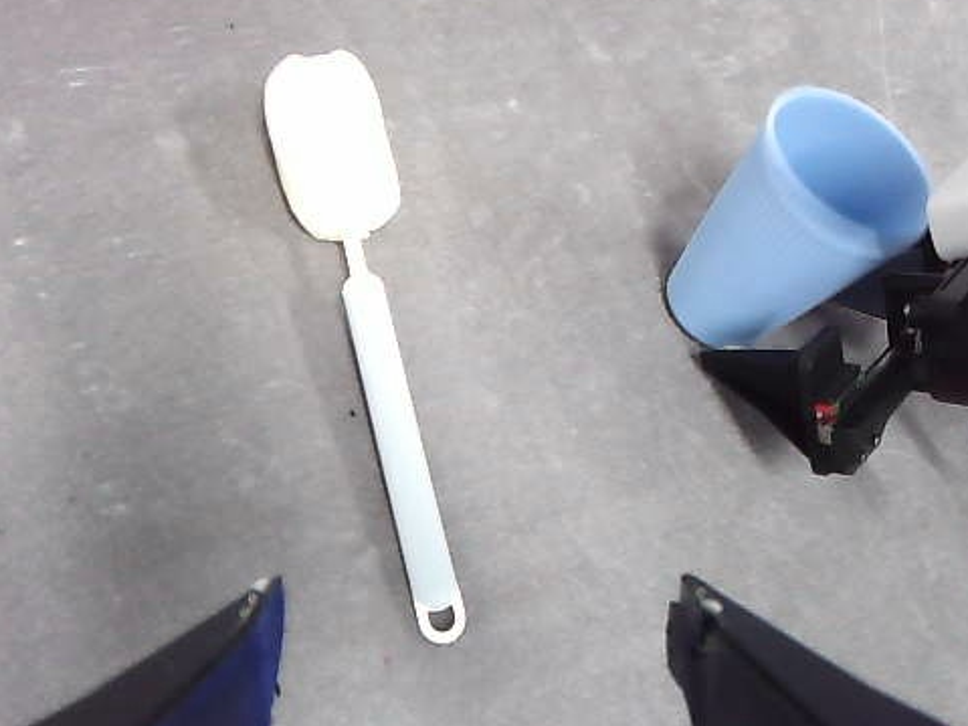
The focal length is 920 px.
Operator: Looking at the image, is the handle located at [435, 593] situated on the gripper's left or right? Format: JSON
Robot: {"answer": "left"}
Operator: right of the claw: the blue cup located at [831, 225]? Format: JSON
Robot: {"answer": true}
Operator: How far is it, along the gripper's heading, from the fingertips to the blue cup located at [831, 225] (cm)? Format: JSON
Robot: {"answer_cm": 25.3}
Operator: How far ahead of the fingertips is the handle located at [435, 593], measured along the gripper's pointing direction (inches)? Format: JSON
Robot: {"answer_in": 8.2}
